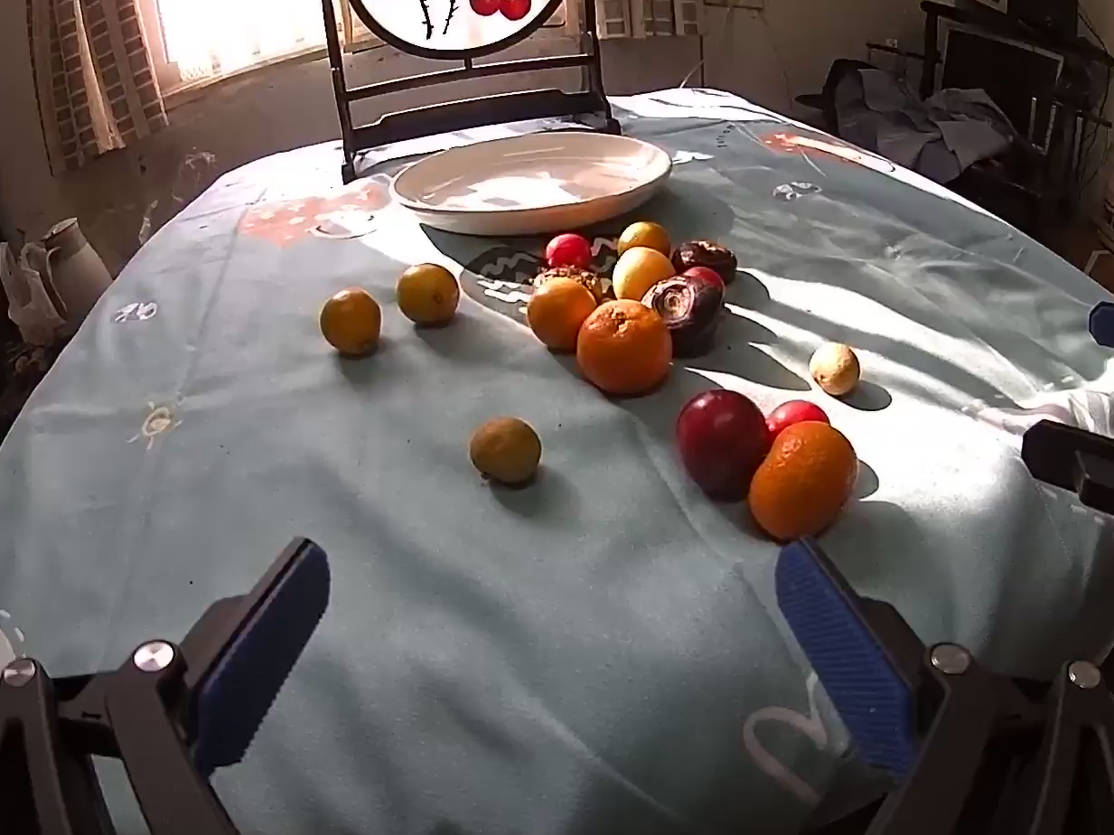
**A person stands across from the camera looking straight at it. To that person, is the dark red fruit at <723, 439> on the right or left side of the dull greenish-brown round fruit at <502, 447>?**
Left

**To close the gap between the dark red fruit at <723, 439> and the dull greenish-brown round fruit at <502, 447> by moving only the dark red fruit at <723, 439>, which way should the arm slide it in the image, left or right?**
Left

